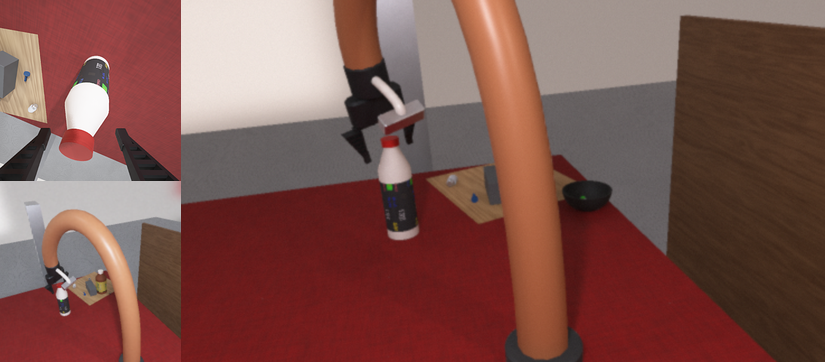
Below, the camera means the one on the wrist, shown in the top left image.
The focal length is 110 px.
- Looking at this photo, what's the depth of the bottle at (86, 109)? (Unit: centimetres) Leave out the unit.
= 11.1
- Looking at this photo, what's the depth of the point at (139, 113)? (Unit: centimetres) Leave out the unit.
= 29.3
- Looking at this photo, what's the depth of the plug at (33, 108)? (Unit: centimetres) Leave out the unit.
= 31.4
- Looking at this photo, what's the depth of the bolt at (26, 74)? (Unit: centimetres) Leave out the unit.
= 25.6
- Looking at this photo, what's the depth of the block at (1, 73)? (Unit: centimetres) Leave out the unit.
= 22.1
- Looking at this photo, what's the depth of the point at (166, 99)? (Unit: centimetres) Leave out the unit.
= 25.9
